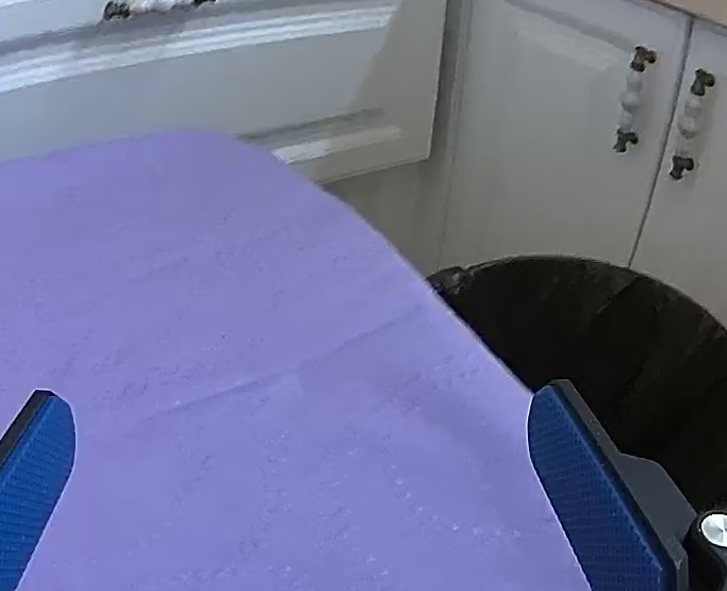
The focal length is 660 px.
Pixel (171,176) is at a depth of 439mm.
Relative to the camera, pixel (291,333) sits at a depth of 321mm.
The difference in camera distance, pixel (442,94) minus pixel (682,103), is 321mm.
The distance between the lens and pixel (554,328) is 543mm.
The Euclidean distance from pixel (171,176) to pixel (682,103) measures 497mm.
Pixel (181,48) has a depth from the camera of 646mm.
The range from the camera to pixel (610,242) is 739mm.
